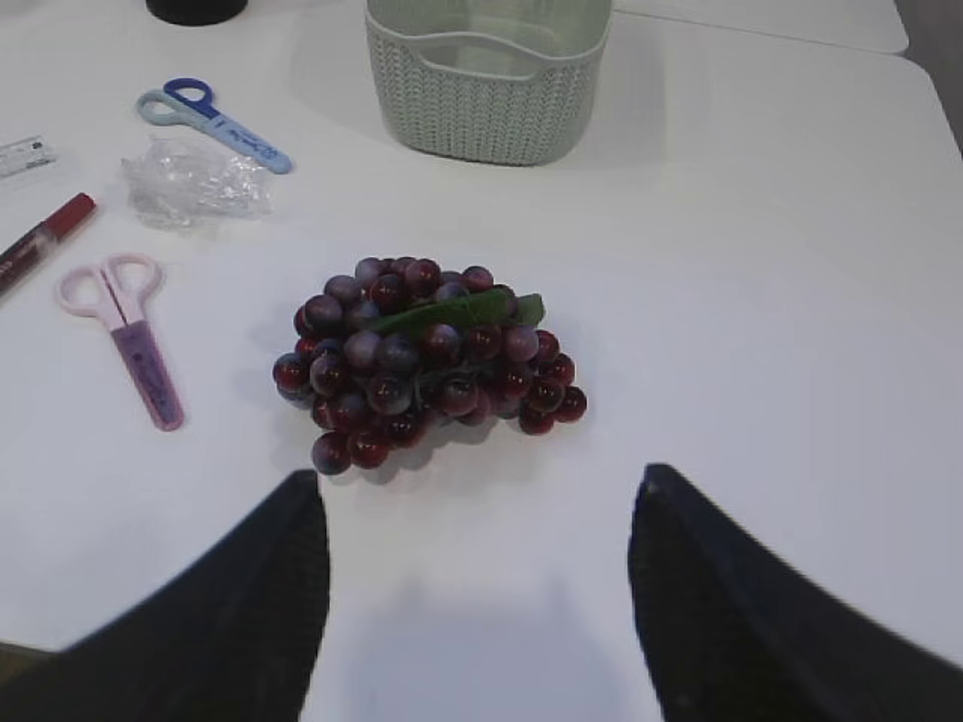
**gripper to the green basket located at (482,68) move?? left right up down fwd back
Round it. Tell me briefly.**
It's 0.01 m right, 0.03 m up and 0.38 m forward.

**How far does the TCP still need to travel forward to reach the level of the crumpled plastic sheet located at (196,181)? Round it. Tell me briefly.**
0.37 m along the approach axis.

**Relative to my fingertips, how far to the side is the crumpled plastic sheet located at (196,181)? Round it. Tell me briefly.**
Roughly 0.17 m left for the crumpled plastic sheet located at (196,181).

